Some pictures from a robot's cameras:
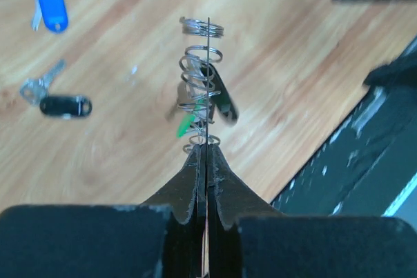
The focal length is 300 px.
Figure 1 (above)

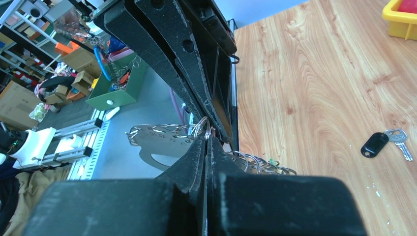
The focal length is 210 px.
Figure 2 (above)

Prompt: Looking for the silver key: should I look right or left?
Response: Right

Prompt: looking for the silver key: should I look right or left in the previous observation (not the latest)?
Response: Left

